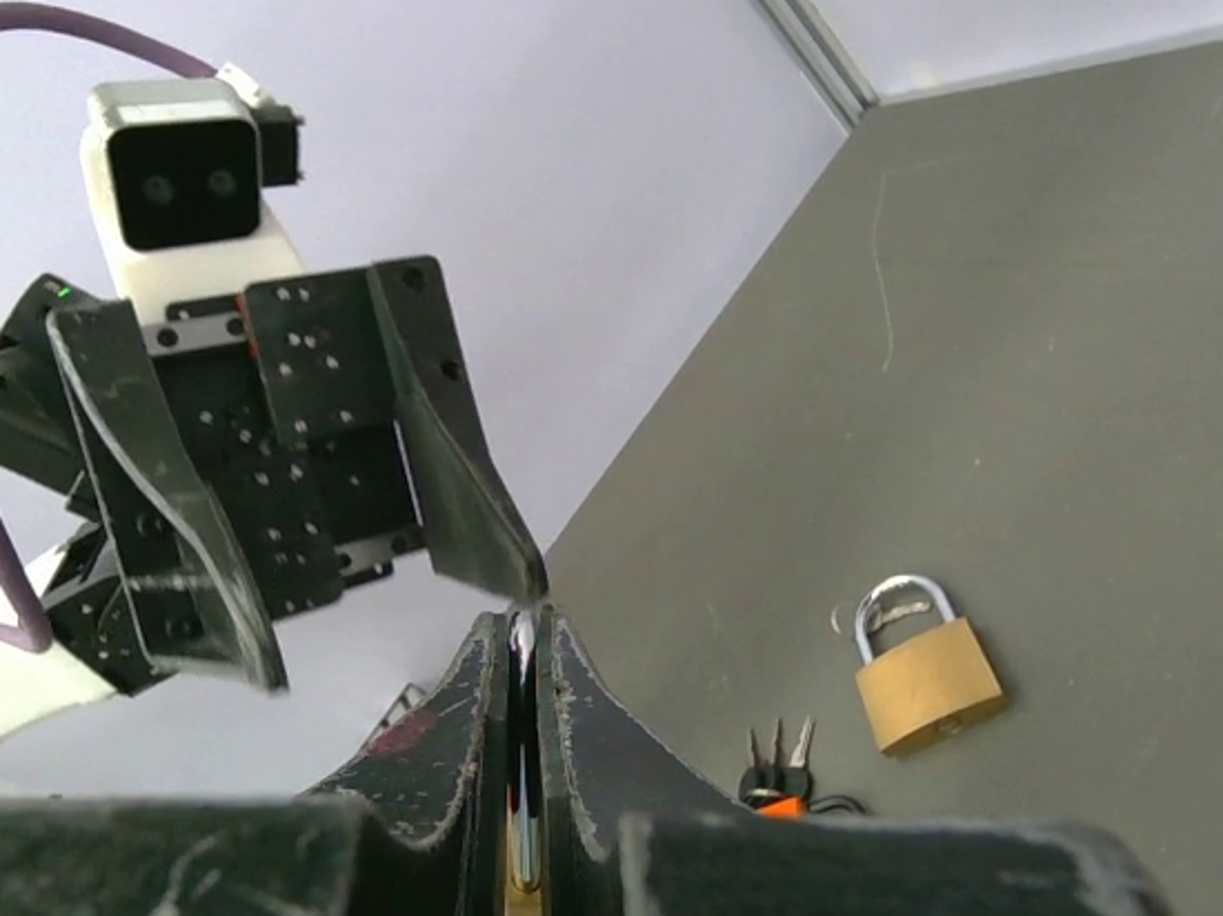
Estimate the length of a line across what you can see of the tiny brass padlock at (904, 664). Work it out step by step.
Physical span ≈ 6.3 cm
Endpoints: (859, 687), (970, 632)
Span in the image = sqrt((970 - 859)^2 + (687 - 632)^2) = 124 px
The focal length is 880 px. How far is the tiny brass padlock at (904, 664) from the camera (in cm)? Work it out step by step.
Distance from the camera = focal length * physical span / span in the image = 880 * 6.3 / 124 = 44.7 cm
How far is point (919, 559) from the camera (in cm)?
50.2
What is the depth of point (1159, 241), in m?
0.500
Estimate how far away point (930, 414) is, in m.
0.556
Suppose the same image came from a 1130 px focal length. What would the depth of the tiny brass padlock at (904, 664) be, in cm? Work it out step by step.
Distance from the camera = focal length * physical span / span in the image = 1130 * 6.3 / 124 = 57.4 cm
